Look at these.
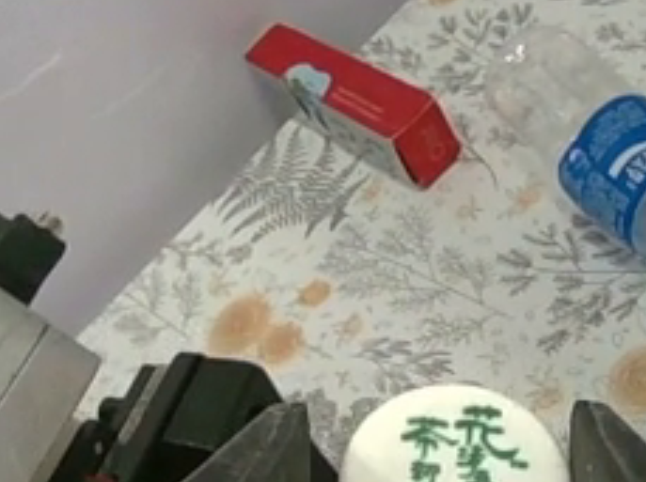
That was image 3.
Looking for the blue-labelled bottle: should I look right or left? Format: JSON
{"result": "right"}
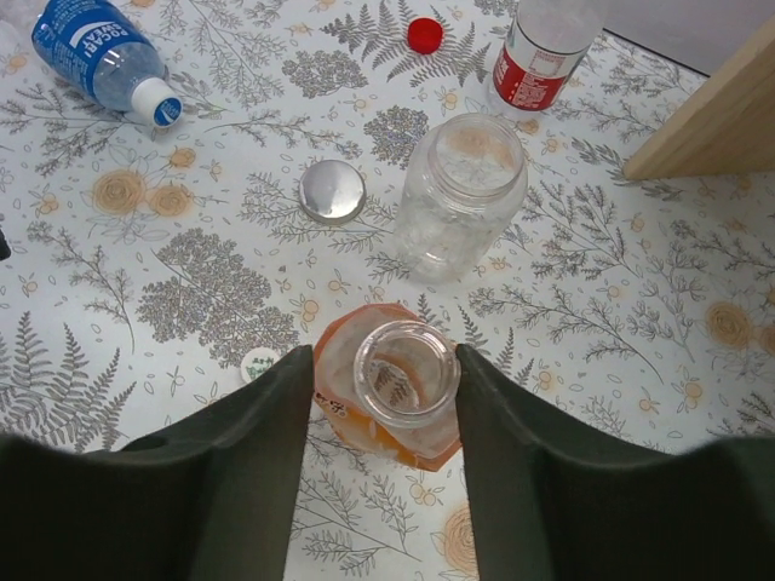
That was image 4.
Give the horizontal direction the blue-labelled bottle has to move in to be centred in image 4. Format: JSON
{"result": "right"}
